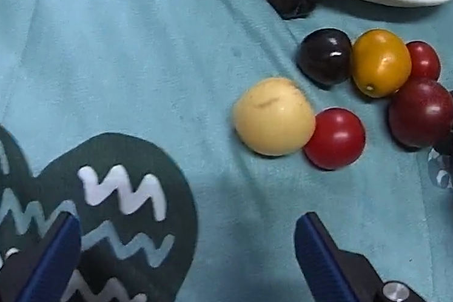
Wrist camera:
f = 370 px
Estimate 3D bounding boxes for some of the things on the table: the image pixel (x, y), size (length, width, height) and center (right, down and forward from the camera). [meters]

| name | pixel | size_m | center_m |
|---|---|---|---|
| pale yellow round fruit | [273, 117] | [0.034, 0.031, 0.031] | [0.020, -0.011, 0.174] |
| red cherry tomato | [338, 140] | [0.029, 0.026, 0.021] | [0.053, -0.003, 0.185] |

